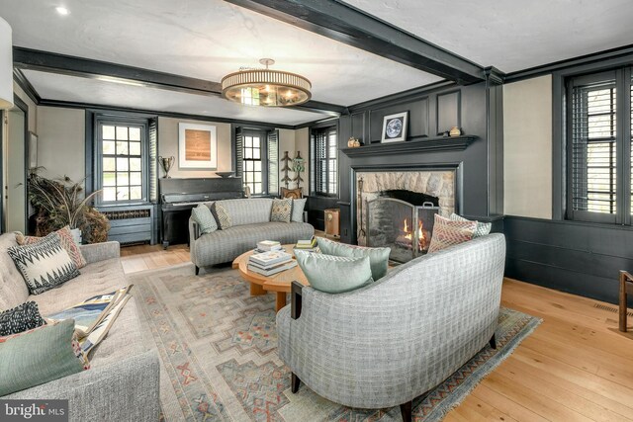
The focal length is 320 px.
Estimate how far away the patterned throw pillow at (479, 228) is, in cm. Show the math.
Edge pixels: (450, 217), (491, 228)
Physical span ≈ 32.8 cm
Apparent span = √((491 - 450)² + (228 - 217)²) = 42 px
Depth = focal length × physical span / apparent span = 320 × 32.8 / 42 = 249.9 cm
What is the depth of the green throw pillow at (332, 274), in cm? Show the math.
Edge pixels: (299, 266), (372, 273)
Physical span ≈ 36.5 cm
Apparent span = √((372 - 299)² + (273 - 266)²) = 73 px
Depth = focal length × physical span / apparent span = 320 × 36.5 / 73 = 160.0 cm
